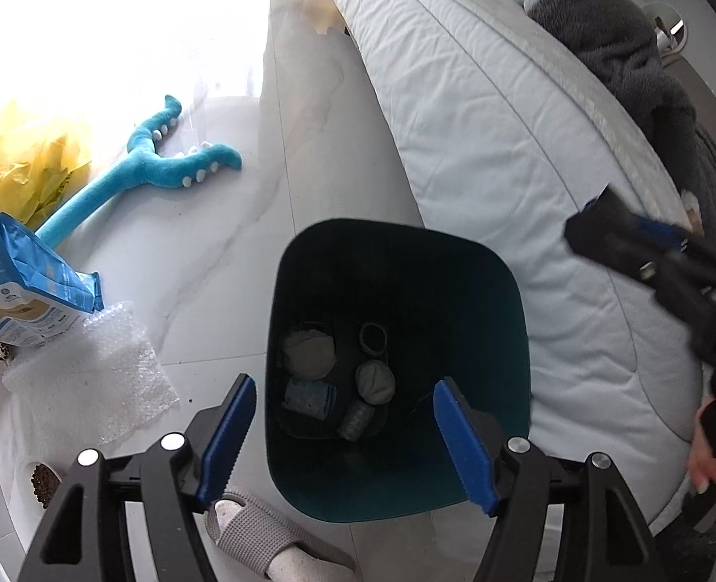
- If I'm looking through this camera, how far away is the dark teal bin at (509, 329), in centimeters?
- It's roughly 27.5 centimeters from the lens.
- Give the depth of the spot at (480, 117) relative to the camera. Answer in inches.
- The camera is 10.6 inches from the spot at (480, 117).
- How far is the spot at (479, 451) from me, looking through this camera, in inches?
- 3.0 inches.
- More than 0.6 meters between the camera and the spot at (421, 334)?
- No.
